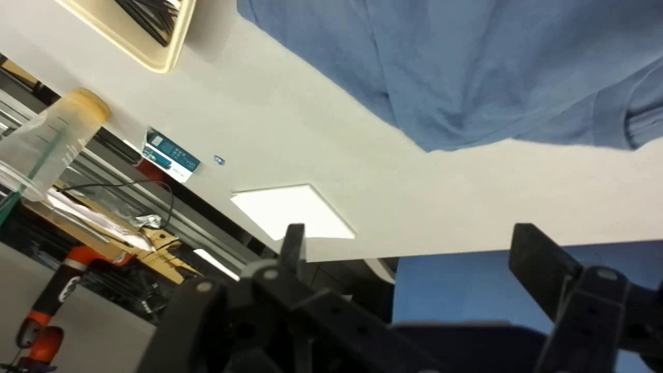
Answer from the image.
### Okay, the point at (x=620, y=82) versus the point at (x=587, y=313): which one's closer to the camera?
(A) the point at (x=620, y=82)
(B) the point at (x=587, y=313)
B

### As seen in the photo, which lies farther from the camera: the point at (x=550, y=272) or the point at (x=261, y=205)?
(A) the point at (x=550, y=272)
(B) the point at (x=261, y=205)
B

### The point at (x=628, y=320) vs the point at (x=516, y=24): is the first one nearer the camera?
(A) Yes
(B) No
A

